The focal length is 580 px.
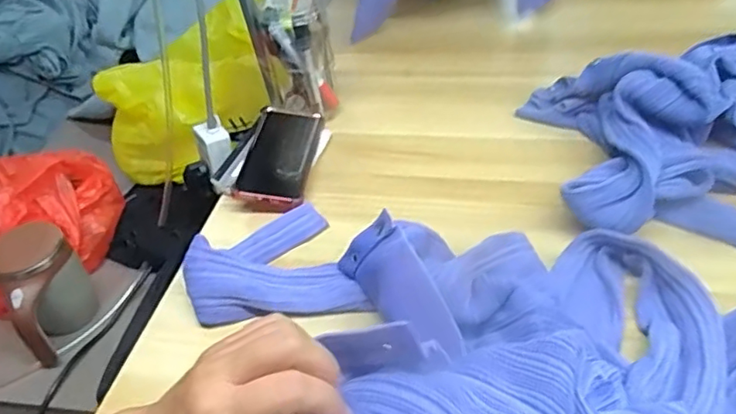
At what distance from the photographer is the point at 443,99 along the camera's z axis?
792mm

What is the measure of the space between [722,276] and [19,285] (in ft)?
2.413

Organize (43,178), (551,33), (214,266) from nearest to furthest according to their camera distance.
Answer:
(214,266), (43,178), (551,33)

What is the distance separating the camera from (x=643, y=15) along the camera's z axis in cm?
96.3

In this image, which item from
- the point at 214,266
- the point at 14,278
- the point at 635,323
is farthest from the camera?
the point at 14,278

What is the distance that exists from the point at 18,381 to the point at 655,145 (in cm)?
78.9

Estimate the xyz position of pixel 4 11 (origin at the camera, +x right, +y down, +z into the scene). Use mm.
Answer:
(-1129, -607, 1808)

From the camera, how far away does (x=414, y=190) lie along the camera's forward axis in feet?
2.147

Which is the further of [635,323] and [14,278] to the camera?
[14,278]

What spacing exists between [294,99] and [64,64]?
1414mm

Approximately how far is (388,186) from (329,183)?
68 mm

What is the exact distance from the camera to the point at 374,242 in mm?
521

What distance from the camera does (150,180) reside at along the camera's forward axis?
92.8 centimetres

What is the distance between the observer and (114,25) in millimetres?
1116

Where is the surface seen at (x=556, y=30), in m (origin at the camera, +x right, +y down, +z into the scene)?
(0.299, -0.279, 0.937)

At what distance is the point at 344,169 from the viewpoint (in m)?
0.692

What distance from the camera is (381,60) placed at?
35.28 inches

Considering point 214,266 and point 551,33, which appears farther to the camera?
point 551,33

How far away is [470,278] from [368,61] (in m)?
0.512

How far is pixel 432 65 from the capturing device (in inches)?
33.87

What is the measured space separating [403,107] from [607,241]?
1.145 feet

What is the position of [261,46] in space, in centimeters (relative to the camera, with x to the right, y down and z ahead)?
(-13.0, -19.8, 72.0)

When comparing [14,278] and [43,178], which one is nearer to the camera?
[14,278]
